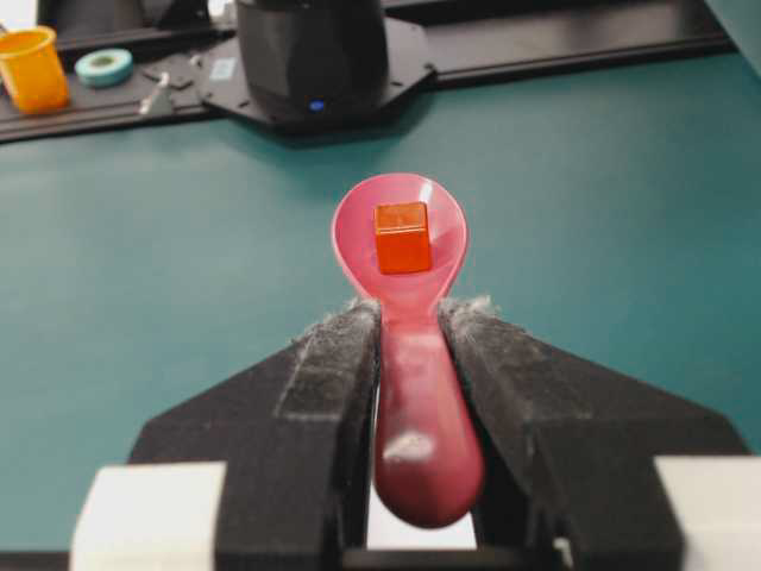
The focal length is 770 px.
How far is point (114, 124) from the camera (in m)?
0.651
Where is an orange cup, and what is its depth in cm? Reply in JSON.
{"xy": [30, 69], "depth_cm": 66.7}
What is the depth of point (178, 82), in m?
0.683
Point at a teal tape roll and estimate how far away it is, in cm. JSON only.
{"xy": [106, 67], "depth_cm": 72.9}
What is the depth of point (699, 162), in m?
0.560
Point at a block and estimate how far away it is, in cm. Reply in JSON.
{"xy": [403, 234], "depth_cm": 18.2}
